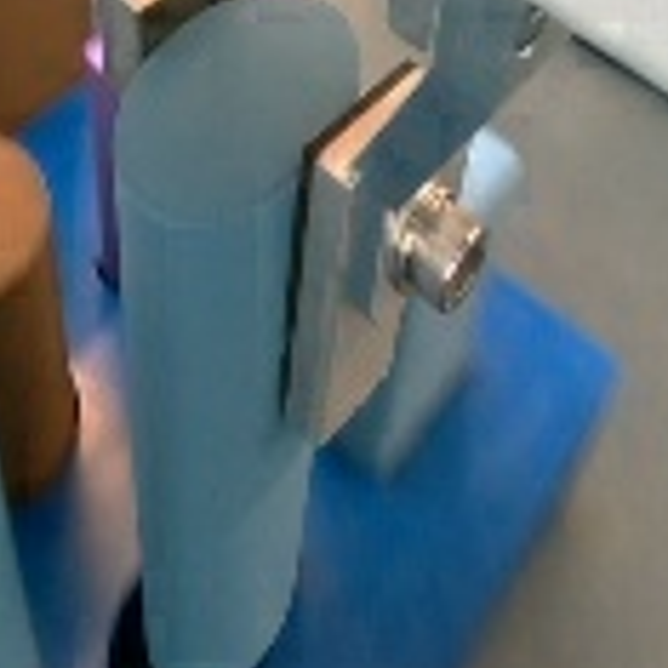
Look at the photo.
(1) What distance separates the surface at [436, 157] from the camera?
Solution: 0.118 m
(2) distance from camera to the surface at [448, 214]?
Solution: 0.121 m
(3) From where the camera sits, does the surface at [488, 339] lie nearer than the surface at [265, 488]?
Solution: nope
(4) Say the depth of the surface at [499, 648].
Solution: 0.256 m
